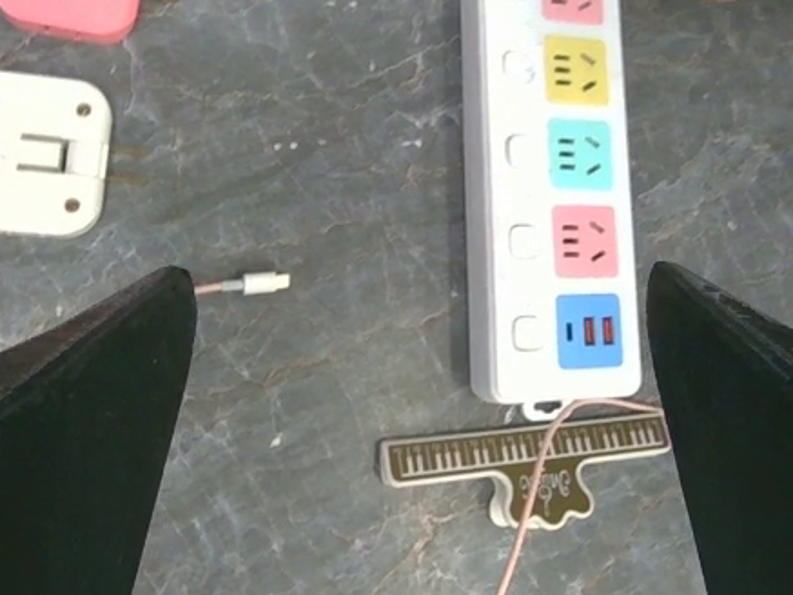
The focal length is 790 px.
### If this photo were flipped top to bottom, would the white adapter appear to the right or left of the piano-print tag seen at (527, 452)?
left

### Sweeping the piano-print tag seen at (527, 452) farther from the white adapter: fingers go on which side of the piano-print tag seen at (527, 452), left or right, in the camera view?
left

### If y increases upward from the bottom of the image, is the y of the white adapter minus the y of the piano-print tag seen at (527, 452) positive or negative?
positive

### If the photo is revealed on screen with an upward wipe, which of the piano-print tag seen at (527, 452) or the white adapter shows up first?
the piano-print tag

